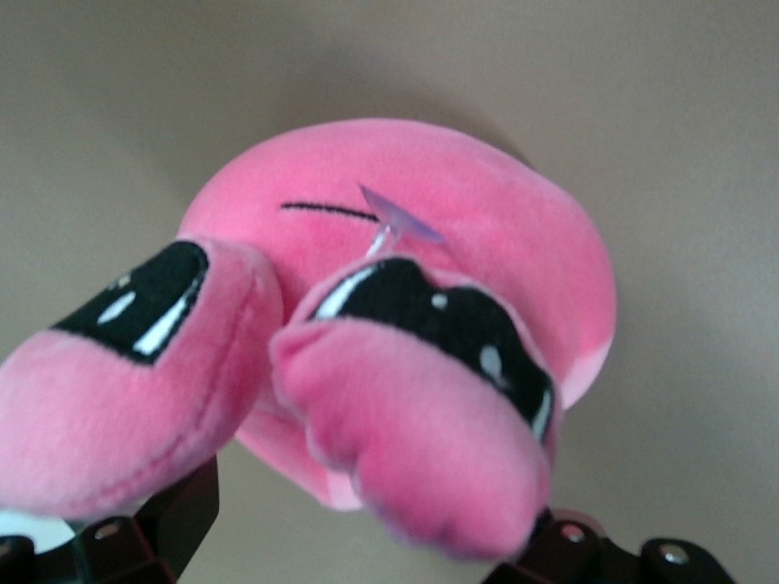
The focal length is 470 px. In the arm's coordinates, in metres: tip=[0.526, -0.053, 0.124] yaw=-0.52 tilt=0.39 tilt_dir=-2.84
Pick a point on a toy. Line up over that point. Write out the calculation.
Toy: pixel (404, 377)
Where the gripper would land: (361, 465)
Error right in the image ≈ 0.029 m
Error up in the image ≈ 0.076 m
Image right, in the arm's axes = (cos(yaw), sin(yaw)) = (cos(-0.52), sin(-0.52)) = (0.868, -0.497)
Image up, in the arm's axes = (-sin(yaw), cos(yaw)) = (0.497, 0.868)
Move = error right × image right + error up × image up = 0.029 × (0.868, -0.497) + 0.076 × (0.497, 0.868) = (0.063, 0.052) m
Target = tip + move = (0.526, -0.053) + (0.063, 0.052) = (0.589, -0.001) m
Distance to move = √(0.063² + 0.052²) = 0.082 m
Lined up already (within 0.02 m)? 0.082 ≥ 0.02, so no
